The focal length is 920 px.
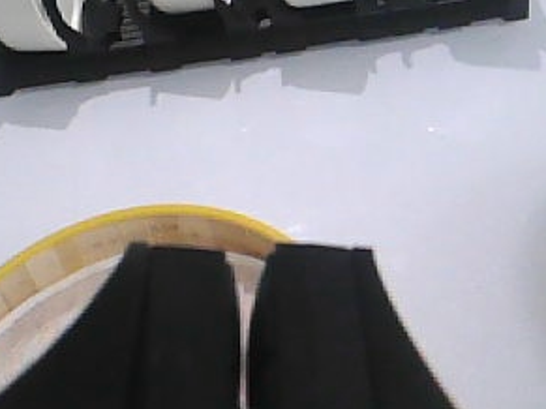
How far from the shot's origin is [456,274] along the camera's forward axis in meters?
0.521

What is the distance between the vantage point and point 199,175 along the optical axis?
0.600m

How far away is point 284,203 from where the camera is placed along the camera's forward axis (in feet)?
1.883

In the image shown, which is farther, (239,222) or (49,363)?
(239,222)

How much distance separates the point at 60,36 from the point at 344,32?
0.674 feet

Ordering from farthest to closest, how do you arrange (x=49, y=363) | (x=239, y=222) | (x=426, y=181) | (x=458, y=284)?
(x=426, y=181) > (x=458, y=284) > (x=239, y=222) > (x=49, y=363)

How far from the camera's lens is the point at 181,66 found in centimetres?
67.6

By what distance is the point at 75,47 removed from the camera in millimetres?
660

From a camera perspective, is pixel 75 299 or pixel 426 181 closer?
pixel 75 299

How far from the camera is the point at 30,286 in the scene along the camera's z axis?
0.494m

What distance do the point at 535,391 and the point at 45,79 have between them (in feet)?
1.335

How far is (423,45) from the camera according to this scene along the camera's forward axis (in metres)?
0.653

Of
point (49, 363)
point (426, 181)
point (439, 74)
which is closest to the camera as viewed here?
point (49, 363)

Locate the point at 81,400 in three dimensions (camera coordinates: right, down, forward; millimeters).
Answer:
(-17, 17, 82)

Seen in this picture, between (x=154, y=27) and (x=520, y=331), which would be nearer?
(x=520, y=331)

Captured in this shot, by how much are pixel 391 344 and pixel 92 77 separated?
0.607 meters

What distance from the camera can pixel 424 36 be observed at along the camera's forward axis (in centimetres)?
65.9

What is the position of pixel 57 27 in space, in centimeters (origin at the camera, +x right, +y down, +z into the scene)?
(-15.6, -12.7, 65.0)

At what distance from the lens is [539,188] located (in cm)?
55.2

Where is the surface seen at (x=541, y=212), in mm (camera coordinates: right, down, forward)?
(155, 4, 540)

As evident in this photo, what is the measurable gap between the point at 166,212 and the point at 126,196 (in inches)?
4.28

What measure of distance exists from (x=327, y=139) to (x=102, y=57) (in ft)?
0.605

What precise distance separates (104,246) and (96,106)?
0.187m
